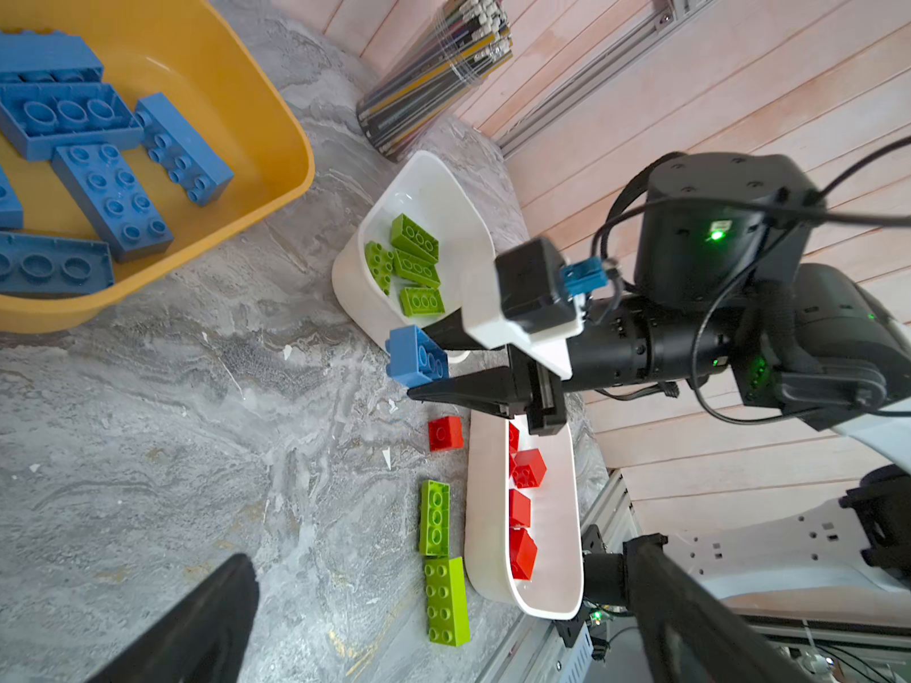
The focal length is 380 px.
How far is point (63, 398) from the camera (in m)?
0.214
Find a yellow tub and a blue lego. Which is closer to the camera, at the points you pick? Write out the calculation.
Yellow tub: at (167, 48), depth ≈ 29.6 cm
Blue lego: at (175, 145), depth ≈ 26.9 cm
Comparison: 26.9 < 29.6
Closer to the camera: blue lego
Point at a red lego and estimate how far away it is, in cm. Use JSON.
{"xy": [444, 430], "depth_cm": 41.0}
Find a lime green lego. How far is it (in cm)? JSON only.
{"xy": [444, 577], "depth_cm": 35.0}
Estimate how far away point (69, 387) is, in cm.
21.7
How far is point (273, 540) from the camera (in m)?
0.275
